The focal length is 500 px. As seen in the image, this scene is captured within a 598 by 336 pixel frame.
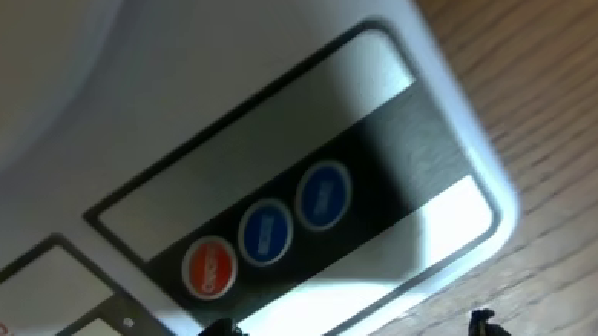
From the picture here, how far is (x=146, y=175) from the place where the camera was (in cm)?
9.8

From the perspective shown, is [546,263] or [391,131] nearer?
[391,131]

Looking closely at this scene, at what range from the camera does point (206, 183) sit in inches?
3.89

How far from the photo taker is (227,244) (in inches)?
4.09

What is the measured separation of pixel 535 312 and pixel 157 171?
0.105 meters

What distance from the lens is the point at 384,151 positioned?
0.098 m

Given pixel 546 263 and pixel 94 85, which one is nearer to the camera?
pixel 94 85

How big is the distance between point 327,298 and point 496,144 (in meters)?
0.055

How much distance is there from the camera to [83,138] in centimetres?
9.5

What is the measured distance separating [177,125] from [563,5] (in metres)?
0.089

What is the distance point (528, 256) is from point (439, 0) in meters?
0.070

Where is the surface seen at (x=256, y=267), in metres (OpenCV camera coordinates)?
(-0.009, 0.021, 0.106)

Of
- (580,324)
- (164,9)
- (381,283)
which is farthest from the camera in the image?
(580,324)

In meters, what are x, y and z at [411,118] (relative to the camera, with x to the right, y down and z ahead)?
(0.022, -0.010, 0.096)

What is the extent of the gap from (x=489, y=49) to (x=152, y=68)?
0.240 feet

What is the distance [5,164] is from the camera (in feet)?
0.301

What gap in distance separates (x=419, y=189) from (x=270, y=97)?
0.118 feet

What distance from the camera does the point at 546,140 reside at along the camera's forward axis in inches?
4.62

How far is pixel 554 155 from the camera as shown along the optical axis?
118 millimetres

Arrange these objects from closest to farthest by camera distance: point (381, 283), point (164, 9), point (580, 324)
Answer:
point (164, 9) < point (381, 283) < point (580, 324)

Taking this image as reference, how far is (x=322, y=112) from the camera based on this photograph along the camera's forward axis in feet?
0.312

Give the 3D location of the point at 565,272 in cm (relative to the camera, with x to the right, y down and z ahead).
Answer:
(7.2, 2.8, 12.7)

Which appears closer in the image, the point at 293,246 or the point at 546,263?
the point at 293,246
